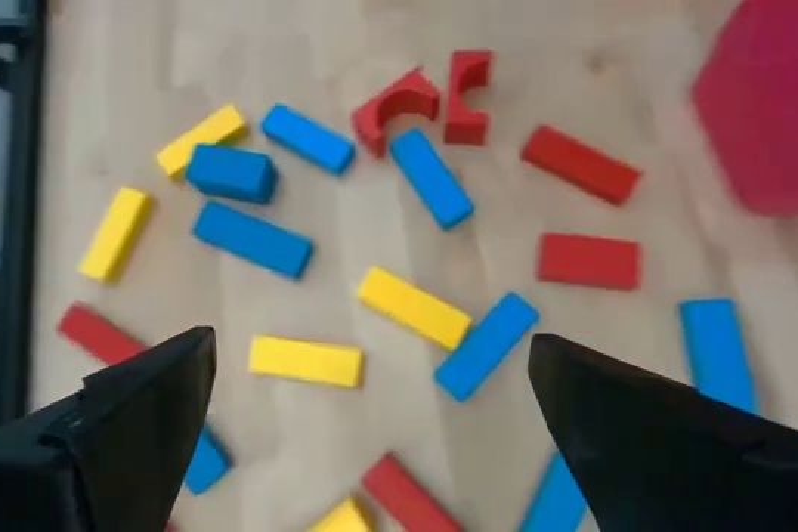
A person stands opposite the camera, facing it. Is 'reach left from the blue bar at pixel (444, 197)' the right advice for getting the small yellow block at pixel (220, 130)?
No.

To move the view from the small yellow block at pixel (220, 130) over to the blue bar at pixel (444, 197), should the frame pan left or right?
Right.

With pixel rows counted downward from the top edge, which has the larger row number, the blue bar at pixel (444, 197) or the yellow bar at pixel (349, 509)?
The yellow bar.

